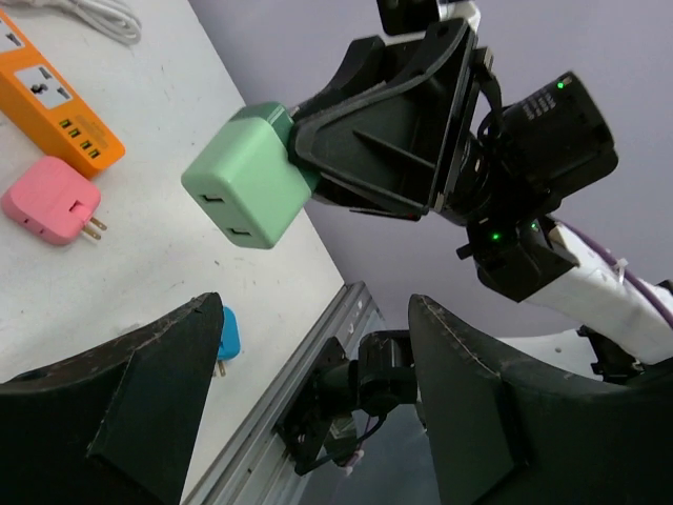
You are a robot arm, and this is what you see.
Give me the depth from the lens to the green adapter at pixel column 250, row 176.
147 millimetres.

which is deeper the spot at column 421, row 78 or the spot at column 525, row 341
The spot at column 525, row 341.

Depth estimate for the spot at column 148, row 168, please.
452 millimetres.

